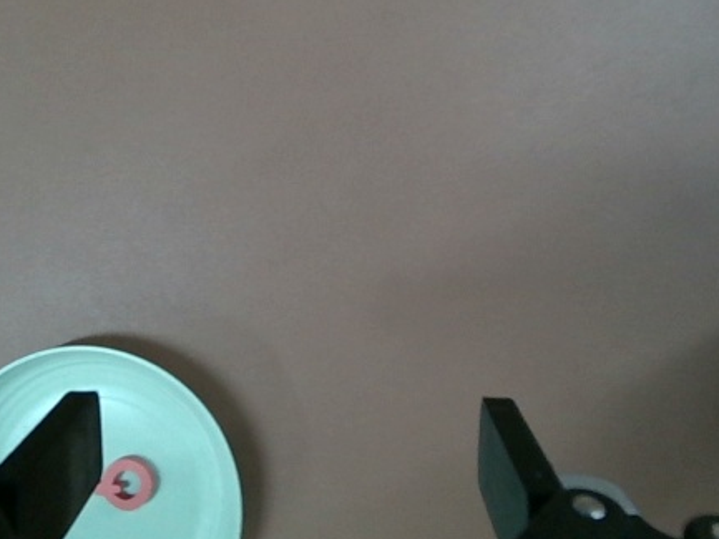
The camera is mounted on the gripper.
**Would the gripper still be short of the green plate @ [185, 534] after advancing 0.1 m in the direction it points? (yes/no)**
yes

**How far left/right must the TCP travel to sit in line with the green plate? Give it in m.**
left: 0.084 m

